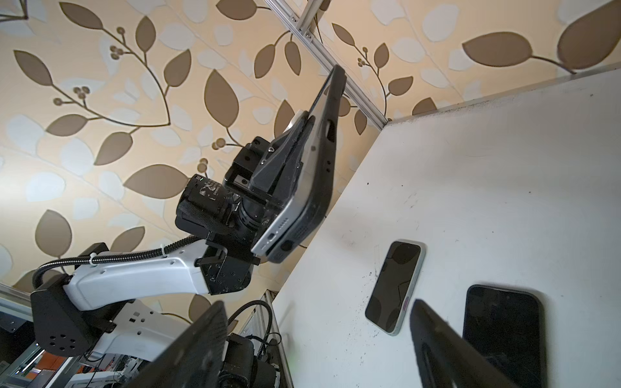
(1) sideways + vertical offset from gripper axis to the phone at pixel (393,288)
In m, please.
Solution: It's 0.136 m right and 0.234 m down.
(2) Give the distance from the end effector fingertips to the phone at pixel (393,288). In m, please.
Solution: Distance is 0.341 m.
